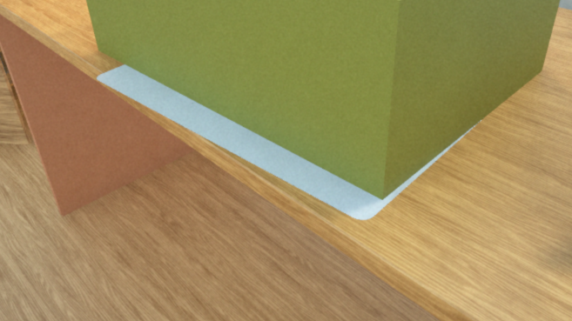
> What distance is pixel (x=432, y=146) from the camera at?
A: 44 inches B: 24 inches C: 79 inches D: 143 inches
B
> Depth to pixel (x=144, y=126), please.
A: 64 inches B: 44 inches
A
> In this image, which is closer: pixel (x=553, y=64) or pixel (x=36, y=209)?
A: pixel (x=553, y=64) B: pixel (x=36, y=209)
A
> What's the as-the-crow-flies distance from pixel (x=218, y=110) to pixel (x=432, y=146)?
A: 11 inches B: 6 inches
A
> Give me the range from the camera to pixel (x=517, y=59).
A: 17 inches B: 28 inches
B
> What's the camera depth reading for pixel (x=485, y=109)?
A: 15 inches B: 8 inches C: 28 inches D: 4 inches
C
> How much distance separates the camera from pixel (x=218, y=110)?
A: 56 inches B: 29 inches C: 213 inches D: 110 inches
B
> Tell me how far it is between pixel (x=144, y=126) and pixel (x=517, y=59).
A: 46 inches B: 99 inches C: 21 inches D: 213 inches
A
